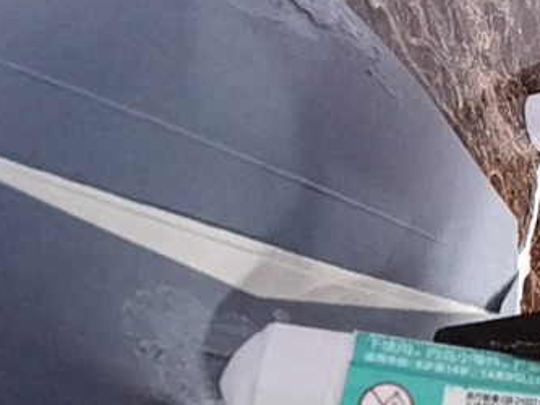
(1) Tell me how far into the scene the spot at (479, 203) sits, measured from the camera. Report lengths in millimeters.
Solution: approximately 174 millimeters
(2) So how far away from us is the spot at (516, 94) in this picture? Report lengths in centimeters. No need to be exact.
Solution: approximately 21 centimeters
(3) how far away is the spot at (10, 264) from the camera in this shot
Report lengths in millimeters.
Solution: approximately 86 millimeters
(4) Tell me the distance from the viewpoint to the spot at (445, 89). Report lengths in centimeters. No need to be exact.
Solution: approximately 17 centimeters
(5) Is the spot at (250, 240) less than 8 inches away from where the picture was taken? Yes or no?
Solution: yes
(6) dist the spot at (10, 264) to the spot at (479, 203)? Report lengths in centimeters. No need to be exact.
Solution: approximately 14 centimeters
